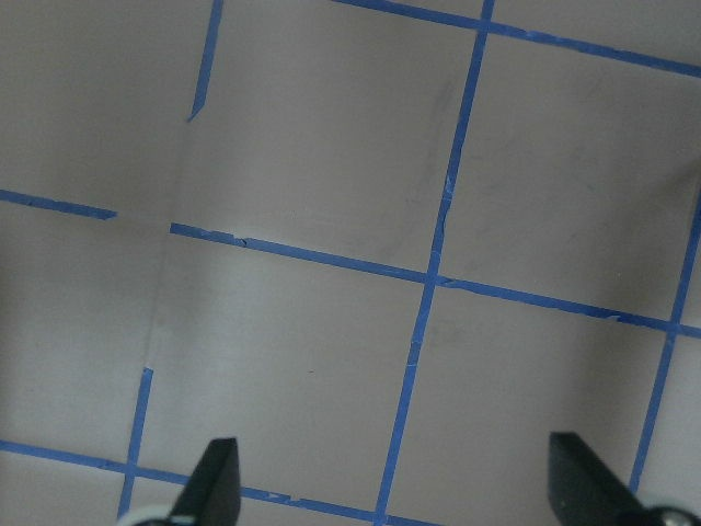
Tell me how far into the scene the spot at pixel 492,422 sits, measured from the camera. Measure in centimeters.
49.2 centimeters

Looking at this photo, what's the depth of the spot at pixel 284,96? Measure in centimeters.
47.1 centimeters

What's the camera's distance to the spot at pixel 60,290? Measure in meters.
0.482 meters

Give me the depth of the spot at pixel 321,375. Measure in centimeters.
48.8 centimeters

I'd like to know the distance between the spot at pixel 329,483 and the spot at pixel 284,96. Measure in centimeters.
37.1 centimeters

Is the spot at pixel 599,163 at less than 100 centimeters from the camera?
Yes

